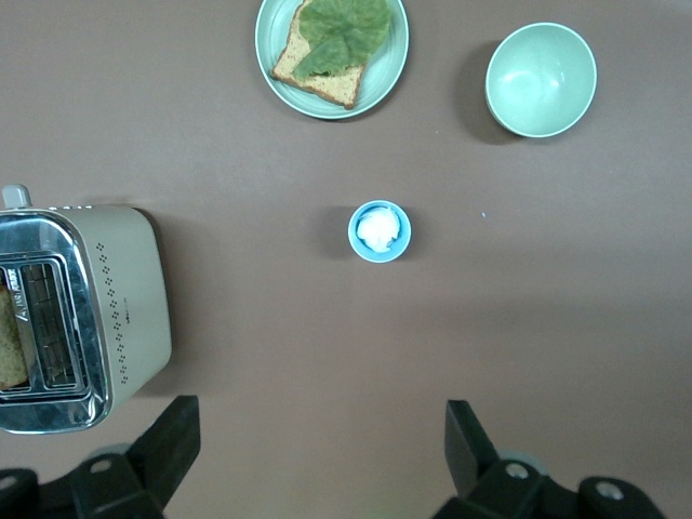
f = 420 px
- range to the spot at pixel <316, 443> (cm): 65.5
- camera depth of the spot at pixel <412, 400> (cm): 64.0
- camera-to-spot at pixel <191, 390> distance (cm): 64.5
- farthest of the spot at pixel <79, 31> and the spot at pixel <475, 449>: spot at pixel <79, 31>
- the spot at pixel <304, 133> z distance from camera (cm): 58.0
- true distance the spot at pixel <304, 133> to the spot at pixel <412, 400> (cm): 42.5
